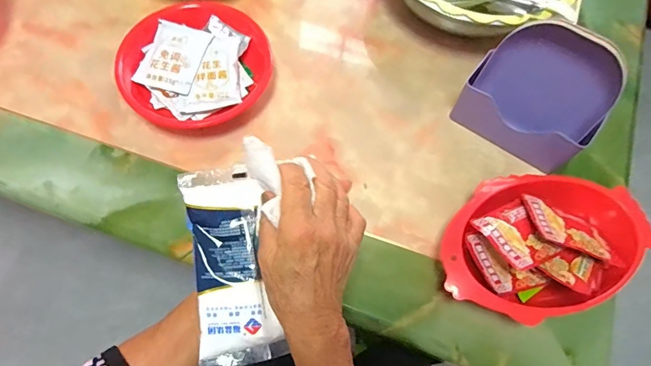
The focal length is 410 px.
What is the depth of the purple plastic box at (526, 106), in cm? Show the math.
Endpoints: (581, 27), (507, 152)
Physical size ≈ 15.9 cm
Size in pixels = √((581 − 507)² + (152 − 27)²) = 145 px
Depth = focal length × physical size ÷ size in pixels = 410 × 15.9 ÷ 145 = 45.0 cm
